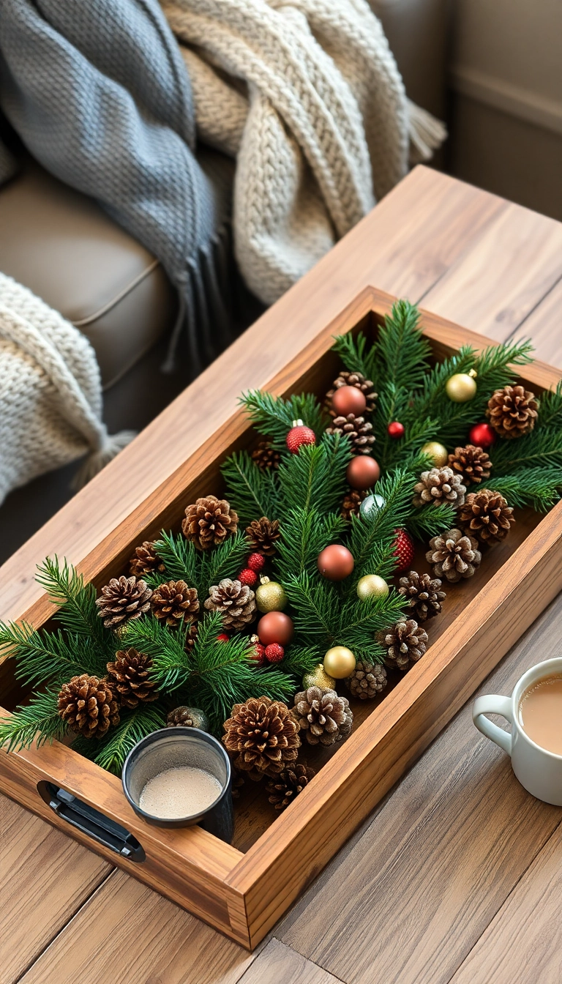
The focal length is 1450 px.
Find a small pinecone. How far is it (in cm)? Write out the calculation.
Location: (262, 736)
Edges: (251, 697), (271, 774)
Apparent size = sqrt((271 - 251)^2 + (774 - 697)^2) = 80 px
Real size: about 5.9 cm
Distance = focal length * real size / apparent size = 1450 * 5.9 / 80 = 106.9 cm
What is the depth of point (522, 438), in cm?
126.9
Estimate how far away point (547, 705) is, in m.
1.108
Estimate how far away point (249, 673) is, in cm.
111.6
